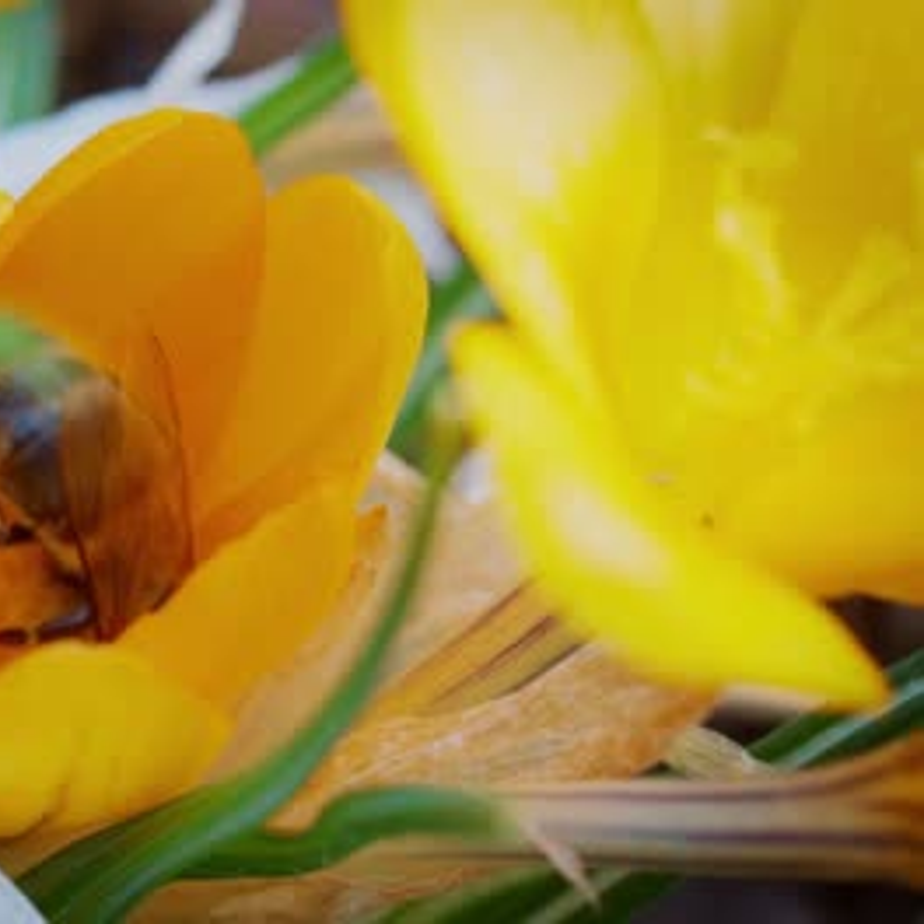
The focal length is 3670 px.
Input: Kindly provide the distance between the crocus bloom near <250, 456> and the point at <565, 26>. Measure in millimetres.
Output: Roughly 23 millimetres in a straight line.
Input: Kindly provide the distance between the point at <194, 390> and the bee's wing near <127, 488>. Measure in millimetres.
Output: Roughly 8 millimetres in a straight line.
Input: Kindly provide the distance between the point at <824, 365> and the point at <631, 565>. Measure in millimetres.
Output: Roughly 24 millimetres in a straight line.
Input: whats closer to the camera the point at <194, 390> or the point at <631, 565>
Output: Going with the point at <631, 565>.
